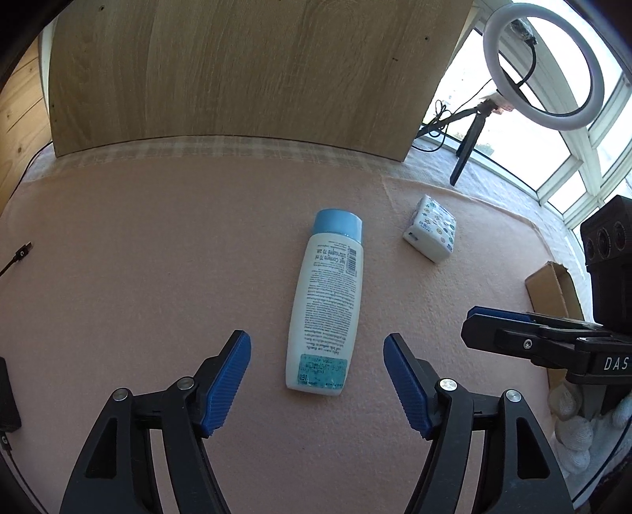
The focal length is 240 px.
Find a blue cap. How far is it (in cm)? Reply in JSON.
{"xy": [330, 220], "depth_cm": 19.3}
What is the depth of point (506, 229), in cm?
37.9
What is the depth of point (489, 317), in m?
0.104
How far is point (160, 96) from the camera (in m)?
0.183
